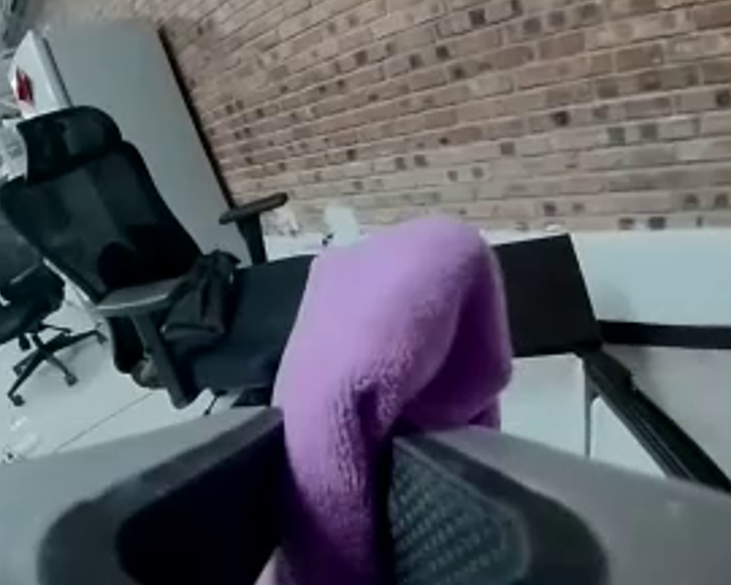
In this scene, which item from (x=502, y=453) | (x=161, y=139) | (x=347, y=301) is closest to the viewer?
(x=502, y=453)

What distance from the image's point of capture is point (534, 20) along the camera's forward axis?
77.7 cm

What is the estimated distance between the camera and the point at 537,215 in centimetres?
108.4

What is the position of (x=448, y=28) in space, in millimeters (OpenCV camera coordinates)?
(220, -654, 889)

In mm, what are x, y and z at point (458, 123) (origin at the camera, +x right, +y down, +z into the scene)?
(261, -452, 1040)

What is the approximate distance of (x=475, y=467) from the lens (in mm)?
82

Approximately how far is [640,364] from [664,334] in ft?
0.352

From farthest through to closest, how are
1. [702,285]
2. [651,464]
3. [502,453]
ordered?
[702,285] → [651,464] → [502,453]

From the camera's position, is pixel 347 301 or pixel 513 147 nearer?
pixel 347 301

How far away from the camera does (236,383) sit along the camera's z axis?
0.869 m

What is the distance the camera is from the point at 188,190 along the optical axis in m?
1.592

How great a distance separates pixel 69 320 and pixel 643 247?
3047mm

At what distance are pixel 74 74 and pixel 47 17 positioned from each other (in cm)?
165.9

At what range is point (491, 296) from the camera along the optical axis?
0.361 ft

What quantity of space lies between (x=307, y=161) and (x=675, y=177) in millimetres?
1144

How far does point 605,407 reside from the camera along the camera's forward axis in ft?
1.677

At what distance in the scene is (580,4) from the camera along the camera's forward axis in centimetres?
70.4

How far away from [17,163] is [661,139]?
2.985 metres

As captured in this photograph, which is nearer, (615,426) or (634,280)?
(615,426)

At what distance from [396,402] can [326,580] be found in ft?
0.178

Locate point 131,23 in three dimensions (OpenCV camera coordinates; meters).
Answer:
(-0.945, -1.054, 1.262)

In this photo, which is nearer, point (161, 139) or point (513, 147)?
point (513, 147)

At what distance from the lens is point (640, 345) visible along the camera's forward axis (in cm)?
108.7
